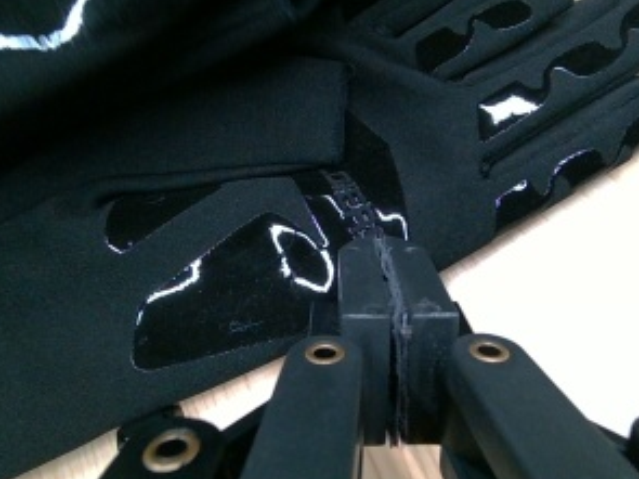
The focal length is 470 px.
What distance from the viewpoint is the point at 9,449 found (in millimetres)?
95

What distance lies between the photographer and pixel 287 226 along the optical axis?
0.11 metres

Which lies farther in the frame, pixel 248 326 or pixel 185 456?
pixel 248 326

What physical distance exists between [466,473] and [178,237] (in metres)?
0.08

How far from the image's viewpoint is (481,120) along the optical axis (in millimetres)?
113

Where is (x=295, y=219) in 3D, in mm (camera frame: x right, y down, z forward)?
(-5, -5, 112)

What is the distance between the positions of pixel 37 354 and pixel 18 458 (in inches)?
0.79

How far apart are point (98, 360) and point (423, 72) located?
0.11m

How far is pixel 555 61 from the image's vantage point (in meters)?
0.12

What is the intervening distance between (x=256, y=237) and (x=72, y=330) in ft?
0.14

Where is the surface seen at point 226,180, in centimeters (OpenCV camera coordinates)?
(-2.5, -1.6, 12.9)

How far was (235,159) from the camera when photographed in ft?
0.43

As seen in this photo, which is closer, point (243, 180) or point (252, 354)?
point (252, 354)

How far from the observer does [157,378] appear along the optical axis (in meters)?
0.10

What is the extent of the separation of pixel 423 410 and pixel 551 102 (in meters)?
0.08

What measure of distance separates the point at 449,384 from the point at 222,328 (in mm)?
51

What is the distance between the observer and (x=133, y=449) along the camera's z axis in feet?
0.18

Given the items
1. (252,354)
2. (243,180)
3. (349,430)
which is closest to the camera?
(349,430)

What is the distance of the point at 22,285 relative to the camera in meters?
0.11

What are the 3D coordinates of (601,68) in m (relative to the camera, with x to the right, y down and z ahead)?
(0.072, -0.044, 0.116)

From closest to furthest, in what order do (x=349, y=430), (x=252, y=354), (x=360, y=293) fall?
(x=349, y=430) < (x=360, y=293) < (x=252, y=354)

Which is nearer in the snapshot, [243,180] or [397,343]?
[397,343]

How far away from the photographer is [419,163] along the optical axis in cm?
10.9
